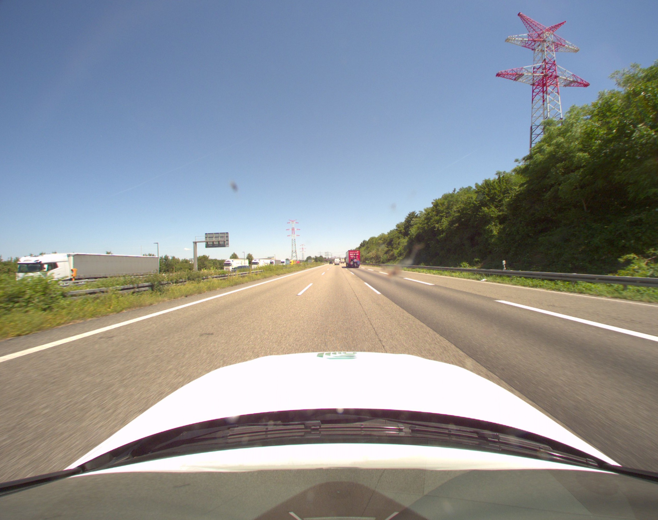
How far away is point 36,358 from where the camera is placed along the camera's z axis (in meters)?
4.09

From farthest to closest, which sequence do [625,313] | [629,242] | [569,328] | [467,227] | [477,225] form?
[467,227] > [477,225] > [629,242] > [625,313] > [569,328]

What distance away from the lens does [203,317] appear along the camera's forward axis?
702cm

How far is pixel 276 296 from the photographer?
10894 mm

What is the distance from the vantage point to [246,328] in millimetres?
5666

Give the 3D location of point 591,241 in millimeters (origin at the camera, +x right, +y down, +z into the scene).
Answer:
(15308, -985, 14619)

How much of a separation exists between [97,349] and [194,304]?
472cm

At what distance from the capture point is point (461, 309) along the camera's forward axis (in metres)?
7.28

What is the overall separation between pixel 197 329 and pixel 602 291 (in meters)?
13.9

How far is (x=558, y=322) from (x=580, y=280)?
8.10 meters

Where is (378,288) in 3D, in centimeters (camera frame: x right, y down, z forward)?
(248, 161, 1348)

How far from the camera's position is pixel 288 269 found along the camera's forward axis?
125 feet

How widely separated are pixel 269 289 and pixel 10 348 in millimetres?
9868

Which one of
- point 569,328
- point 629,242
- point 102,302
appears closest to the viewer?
point 569,328

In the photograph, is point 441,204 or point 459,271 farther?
point 441,204

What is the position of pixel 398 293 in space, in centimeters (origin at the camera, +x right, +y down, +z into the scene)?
(295, 156, 1116)

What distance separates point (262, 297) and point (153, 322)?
4.47 m

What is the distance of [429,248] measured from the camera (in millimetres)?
38893

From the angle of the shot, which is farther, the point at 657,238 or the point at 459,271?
the point at 459,271

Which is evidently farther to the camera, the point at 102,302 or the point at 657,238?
the point at 657,238

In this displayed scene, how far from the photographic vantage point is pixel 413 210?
66320mm

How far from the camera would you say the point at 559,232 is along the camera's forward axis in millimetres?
16682

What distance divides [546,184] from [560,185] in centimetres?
152
